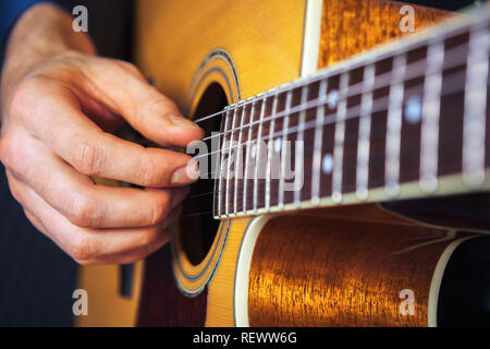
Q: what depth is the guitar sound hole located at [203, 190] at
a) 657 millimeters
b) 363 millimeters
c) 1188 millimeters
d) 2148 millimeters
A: b) 363 millimeters
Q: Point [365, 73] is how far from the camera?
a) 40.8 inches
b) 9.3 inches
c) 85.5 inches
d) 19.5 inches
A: b) 9.3 inches
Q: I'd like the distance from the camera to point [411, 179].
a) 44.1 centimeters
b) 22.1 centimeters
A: b) 22.1 centimeters
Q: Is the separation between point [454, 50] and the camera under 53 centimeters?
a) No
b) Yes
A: b) Yes
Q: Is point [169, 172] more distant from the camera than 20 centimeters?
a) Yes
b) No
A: a) Yes
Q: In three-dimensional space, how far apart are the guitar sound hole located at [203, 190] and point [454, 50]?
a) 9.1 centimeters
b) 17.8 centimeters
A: b) 17.8 centimeters
